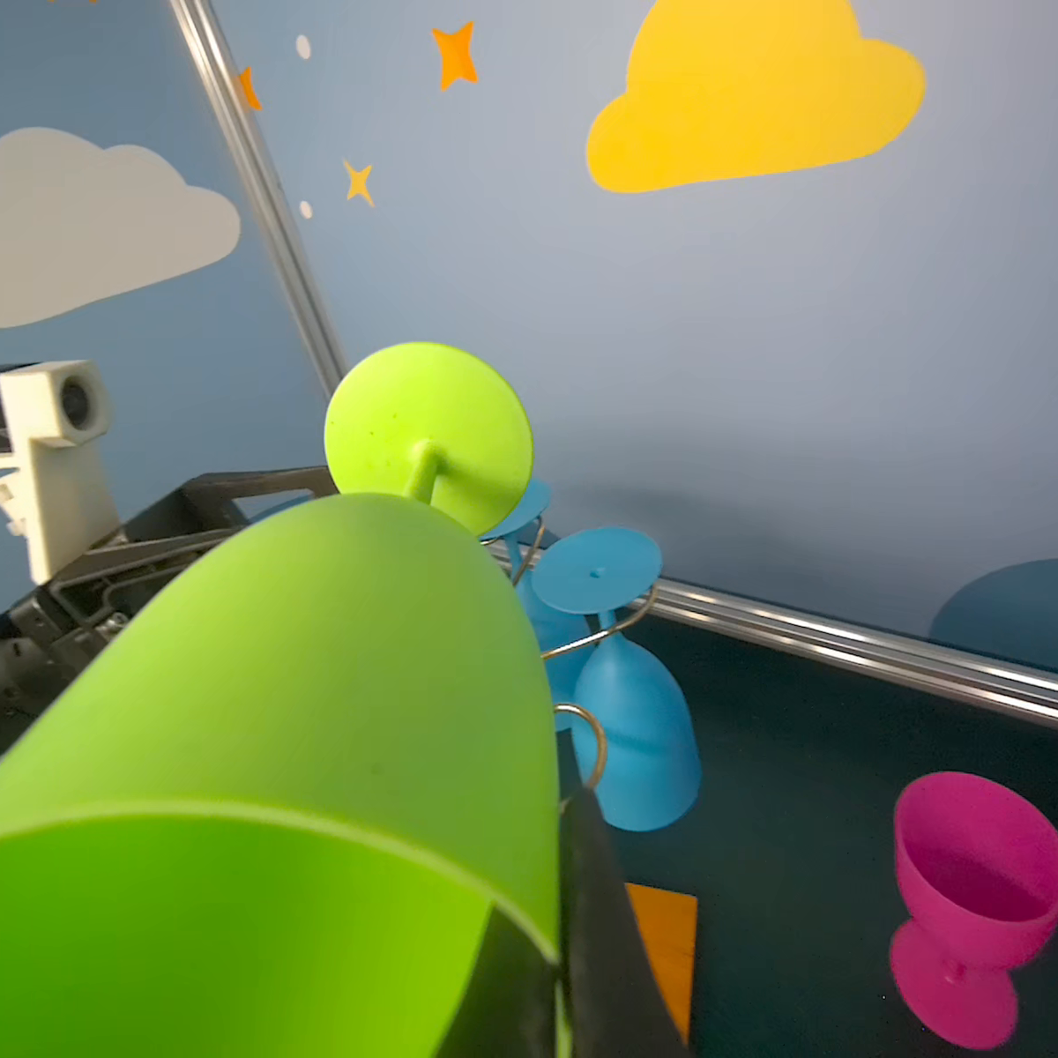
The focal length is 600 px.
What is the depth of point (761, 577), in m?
0.673
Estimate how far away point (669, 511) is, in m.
0.700
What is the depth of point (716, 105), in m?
0.463
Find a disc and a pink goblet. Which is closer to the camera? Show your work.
Disc: pixel (420, 398), depth ≈ 18.3 cm
Pink goblet: pixel (984, 857), depth ≈ 38.8 cm
Compare the depths: 18.3 < 38.8
Closer: disc
